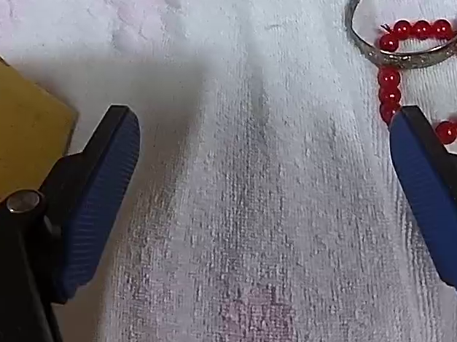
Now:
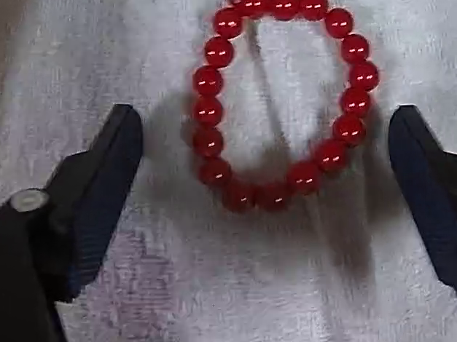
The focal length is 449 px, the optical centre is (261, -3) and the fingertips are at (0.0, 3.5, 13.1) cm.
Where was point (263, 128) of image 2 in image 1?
[369, 211]
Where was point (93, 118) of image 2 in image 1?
[241, 207]
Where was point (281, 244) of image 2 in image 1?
[377, 296]
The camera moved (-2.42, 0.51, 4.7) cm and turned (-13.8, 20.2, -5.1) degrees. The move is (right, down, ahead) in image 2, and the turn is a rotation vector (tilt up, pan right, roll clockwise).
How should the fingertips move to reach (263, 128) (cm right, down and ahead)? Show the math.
Match in image 1: (369, 211)
Lens distortion: too large to triangulate
Estimated depth: about 12.7 cm
Right of the camera = (x - centre x) * depth / focal length = (263 - 261) * 12.7 / 449 = 0.1 cm
Down from the camera = (y - centre y) * depth / focal length = (128 - (-3)) * 12.7 / 449 = 3.7 cm
Offset = (right, down, depth) - fingertips = (0.1, 3.7, 12.7) - (0.0, 3.5, 13.1) = (0.1, 0.2, -0.4) cm
Would the fingertips close on that exact spot? yes
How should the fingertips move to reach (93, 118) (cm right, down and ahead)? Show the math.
Match in image 1: (241, 207)
Lens distortion: too large to triangulate
Estimated depth: about 12.5 cm
Right of the camera: about -5.0 cm
Down from the camera: about 3.6 cm
Offset = (right, down, depth) - fingertips = (-5.0, 3.6, 12.5) - (0.0, 3.5, 13.1) = (-5.0, 0.1, -0.6) cm
Would the fingertips close on that exact spot? no
